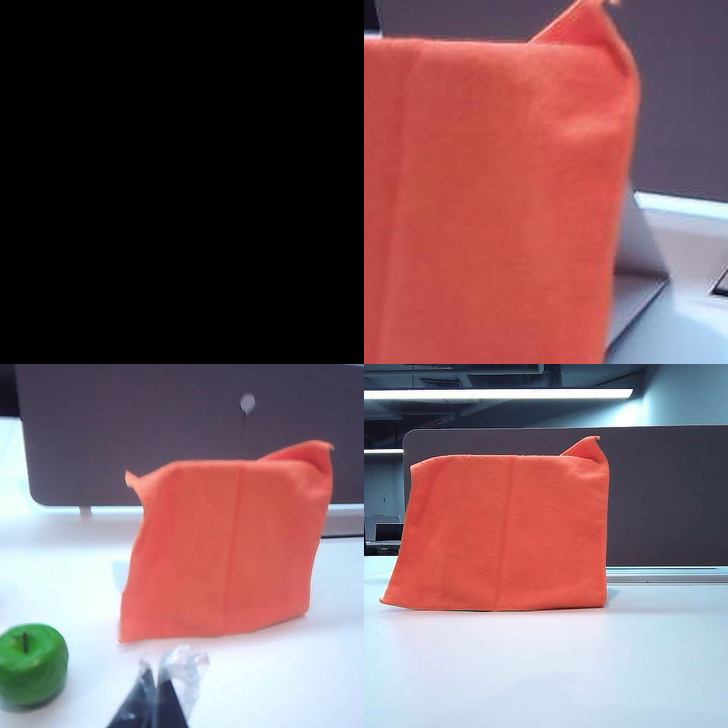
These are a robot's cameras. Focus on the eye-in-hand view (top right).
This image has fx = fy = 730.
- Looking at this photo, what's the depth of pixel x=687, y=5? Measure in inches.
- Looks like 24.5 inches.
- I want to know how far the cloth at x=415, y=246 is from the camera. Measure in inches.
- Approximately 17.2 inches.
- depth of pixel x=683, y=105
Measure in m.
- Pixel x=683, y=105 sits about 0.659 meters away.
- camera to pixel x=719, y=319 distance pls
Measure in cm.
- I'd say 53.4 centimeters.
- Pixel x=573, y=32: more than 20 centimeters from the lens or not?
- Yes.
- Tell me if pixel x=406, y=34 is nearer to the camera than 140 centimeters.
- Yes.
